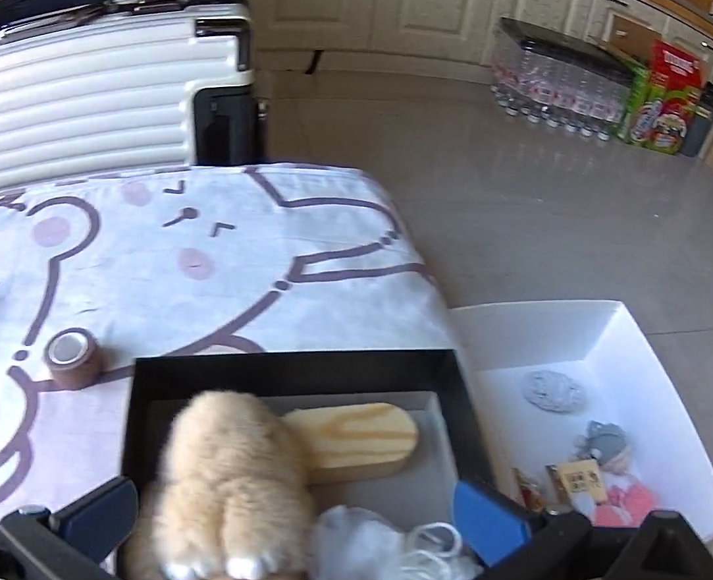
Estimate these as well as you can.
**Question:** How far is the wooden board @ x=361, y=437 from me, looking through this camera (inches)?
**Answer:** About 11.8 in.

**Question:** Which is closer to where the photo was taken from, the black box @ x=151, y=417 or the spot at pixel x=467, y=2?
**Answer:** It's the black box @ x=151, y=417.

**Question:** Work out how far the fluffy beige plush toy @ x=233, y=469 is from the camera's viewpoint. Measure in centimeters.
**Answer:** Its depth is about 22.1 cm.

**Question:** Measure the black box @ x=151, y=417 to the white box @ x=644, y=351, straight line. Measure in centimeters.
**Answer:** It comes to 54.7 cm.

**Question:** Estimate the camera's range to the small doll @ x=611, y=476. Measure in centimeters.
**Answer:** Roughly 50.1 cm from the viewpoint.

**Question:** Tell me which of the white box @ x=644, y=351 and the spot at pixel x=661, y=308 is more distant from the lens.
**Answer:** The spot at pixel x=661, y=308 is farther.

